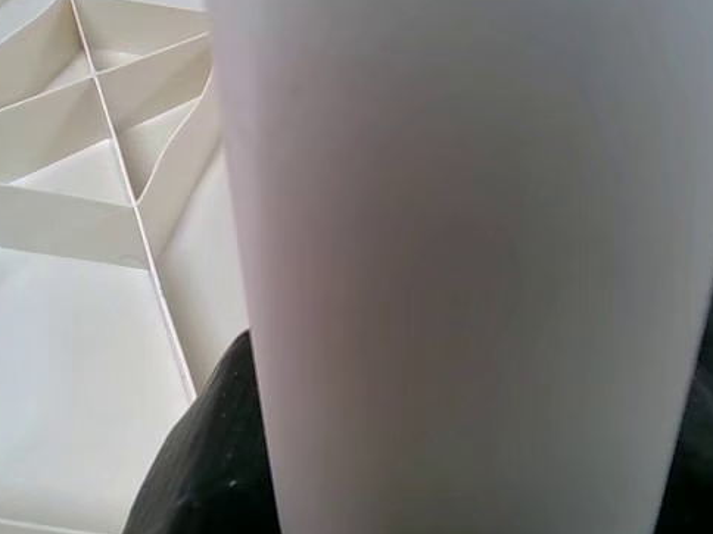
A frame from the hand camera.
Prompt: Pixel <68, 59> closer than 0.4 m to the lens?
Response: Yes

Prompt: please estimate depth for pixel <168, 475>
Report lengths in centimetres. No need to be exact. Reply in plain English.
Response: From where the picture was taken, pixel <168, 475> is about 6 cm away.

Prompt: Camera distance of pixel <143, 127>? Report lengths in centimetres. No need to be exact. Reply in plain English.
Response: The z-distance from the camera to pixel <143, 127> is 29 cm.

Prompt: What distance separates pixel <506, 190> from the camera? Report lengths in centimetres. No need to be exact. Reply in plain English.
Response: Pixel <506, 190> has a depth from the camera of 5 cm.

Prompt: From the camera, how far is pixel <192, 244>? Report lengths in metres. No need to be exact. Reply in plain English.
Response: The z-distance from the camera to pixel <192, 244> is 0.24 m.

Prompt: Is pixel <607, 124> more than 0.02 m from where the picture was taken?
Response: Yes

